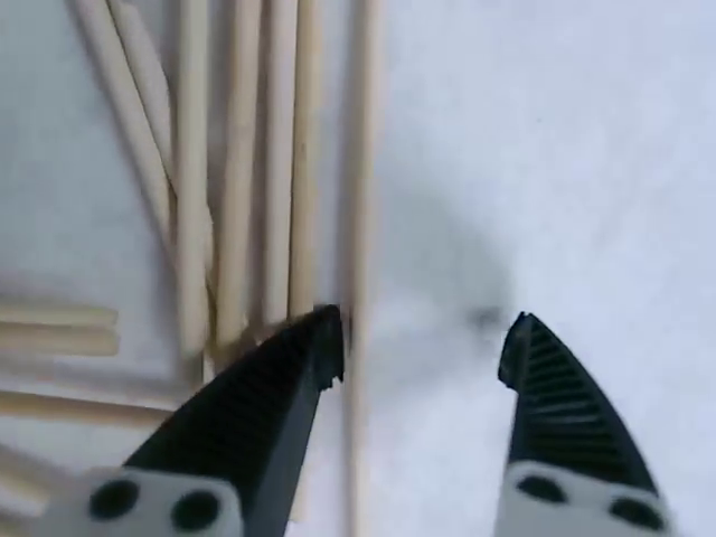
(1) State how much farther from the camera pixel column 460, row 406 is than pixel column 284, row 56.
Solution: Approximately 2.8 cm.
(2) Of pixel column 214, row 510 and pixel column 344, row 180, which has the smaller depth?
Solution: Pixel column 214, row 510.
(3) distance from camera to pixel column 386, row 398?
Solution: Approximately 14.0 cm.
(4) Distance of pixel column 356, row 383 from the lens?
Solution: Approximately 13.7 cm.
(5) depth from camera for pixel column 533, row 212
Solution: Approximately 13.3 cm.
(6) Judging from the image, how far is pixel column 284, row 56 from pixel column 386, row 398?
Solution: Approximately 9.1 cm.
